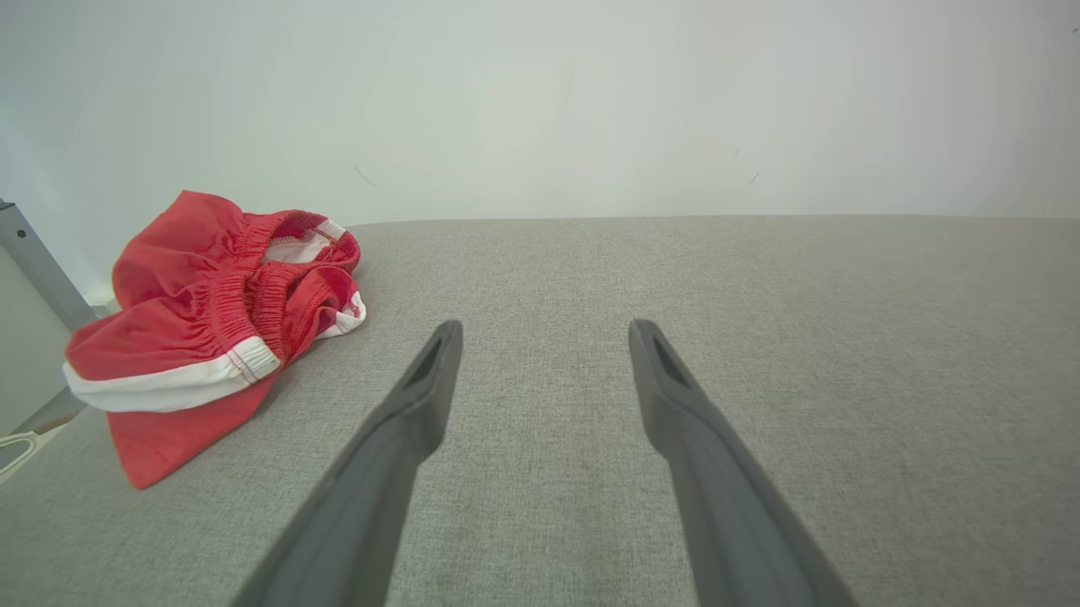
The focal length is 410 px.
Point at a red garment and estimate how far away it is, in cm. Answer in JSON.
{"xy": [234, 285], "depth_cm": 24.5}
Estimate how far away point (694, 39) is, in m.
0.497
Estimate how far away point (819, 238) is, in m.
0.376
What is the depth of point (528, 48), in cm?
51.4
